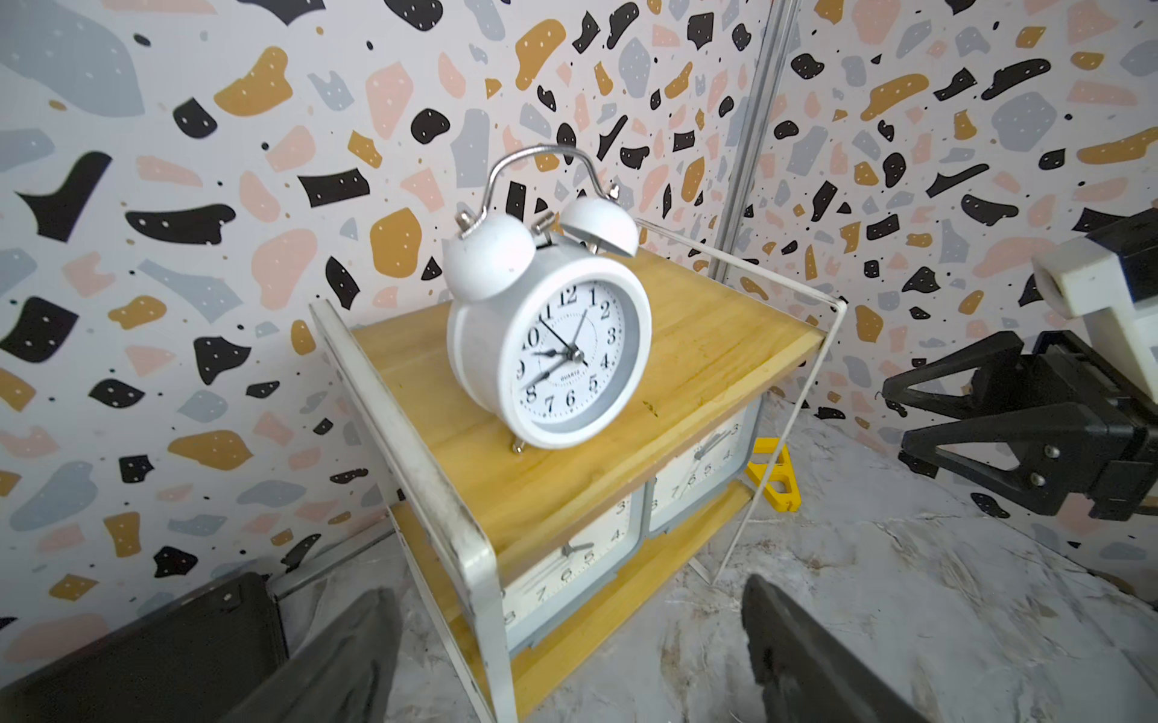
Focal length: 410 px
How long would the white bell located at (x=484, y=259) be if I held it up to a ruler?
About 3.4 centimetres

